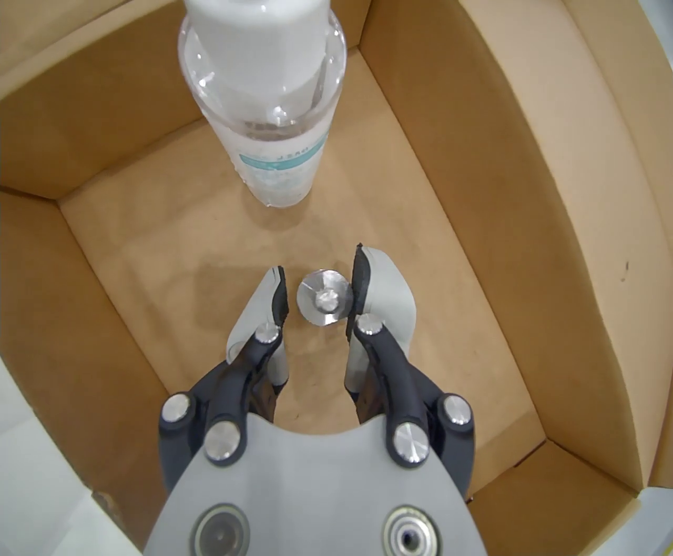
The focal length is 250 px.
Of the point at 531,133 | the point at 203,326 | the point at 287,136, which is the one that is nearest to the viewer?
the point at 287,136

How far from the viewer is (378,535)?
4.2 cm

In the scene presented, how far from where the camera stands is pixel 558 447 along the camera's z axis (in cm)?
16.4

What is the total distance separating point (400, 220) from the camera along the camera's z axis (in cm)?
15.8

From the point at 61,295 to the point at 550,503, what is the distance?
0.304 meters

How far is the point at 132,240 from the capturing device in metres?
0.141

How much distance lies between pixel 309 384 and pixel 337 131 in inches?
6.17

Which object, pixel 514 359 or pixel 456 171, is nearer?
pixel 456 171

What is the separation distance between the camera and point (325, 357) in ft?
0.510

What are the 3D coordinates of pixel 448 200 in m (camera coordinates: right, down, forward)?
(0.076, -0.041, 0.152)

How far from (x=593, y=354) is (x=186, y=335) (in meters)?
0.219

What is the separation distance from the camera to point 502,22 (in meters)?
0.101

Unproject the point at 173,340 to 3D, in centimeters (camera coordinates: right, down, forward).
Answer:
(-8.8, 4.2, 14.4)

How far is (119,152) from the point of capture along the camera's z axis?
13.0 cm

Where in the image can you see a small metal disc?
(324, 302)

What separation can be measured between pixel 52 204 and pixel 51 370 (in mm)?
97

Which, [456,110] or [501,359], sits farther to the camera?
[501,359]

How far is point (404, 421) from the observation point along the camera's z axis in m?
0.060
